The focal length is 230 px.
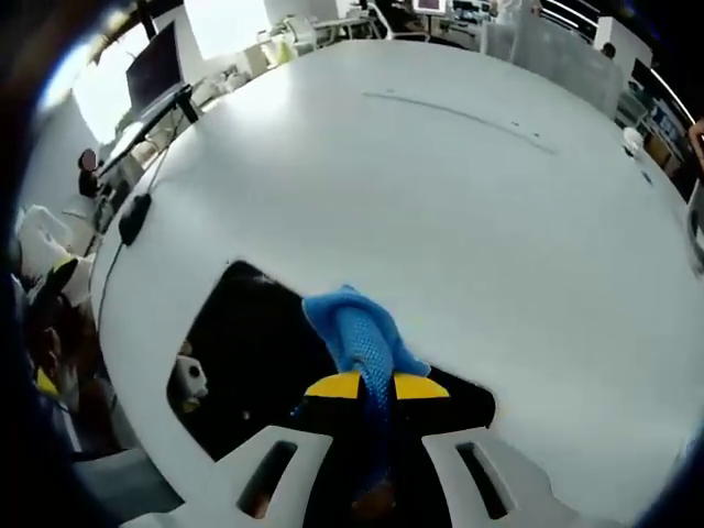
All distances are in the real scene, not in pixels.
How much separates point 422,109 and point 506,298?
26.6cm

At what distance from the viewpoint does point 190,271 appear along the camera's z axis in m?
0.18

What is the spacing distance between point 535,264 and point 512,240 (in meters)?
0.03

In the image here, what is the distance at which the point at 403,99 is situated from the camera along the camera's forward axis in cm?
27.3

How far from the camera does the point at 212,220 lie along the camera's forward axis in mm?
208

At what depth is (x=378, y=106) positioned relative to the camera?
0.27 meters

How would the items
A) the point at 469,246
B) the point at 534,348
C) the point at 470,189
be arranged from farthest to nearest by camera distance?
1. the point at 470,189
2. the point at 469,246
3. the point at 534,348

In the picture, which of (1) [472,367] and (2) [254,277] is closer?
(1) [472,367]

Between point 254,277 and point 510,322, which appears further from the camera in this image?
point 254,277

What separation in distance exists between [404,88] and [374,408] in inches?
16.48

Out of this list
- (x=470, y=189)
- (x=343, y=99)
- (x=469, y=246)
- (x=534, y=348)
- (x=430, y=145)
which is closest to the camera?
(x=534, y=348)

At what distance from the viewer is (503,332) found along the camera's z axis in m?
0.14

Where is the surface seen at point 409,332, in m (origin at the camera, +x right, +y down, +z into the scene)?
(0.028, 0.040, 0.144)

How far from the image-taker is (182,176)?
0.27 m

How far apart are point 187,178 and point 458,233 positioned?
377mm

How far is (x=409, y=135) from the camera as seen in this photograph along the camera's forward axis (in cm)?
22.9

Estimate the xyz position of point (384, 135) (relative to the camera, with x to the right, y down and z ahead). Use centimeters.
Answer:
(2.1, -15.2, 23.2)

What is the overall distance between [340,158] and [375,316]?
175mm

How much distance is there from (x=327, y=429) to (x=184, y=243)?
252 millimetres

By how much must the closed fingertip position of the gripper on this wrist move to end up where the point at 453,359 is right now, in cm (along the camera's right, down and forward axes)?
(4.4, 0.1, 0.6)

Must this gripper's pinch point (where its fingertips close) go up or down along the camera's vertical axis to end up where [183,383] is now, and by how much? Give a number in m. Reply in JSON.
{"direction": "down", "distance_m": 0.041}

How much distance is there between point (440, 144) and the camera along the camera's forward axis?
0.22 metres

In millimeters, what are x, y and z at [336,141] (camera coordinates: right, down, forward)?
(-35, -147, 236)

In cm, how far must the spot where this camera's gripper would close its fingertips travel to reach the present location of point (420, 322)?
3.7

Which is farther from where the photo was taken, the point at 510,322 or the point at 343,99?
the point at 343,99

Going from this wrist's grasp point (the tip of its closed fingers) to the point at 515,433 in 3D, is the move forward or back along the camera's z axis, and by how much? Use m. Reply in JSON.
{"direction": "back", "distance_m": 0.024}

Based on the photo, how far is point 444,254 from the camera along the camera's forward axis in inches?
6.47
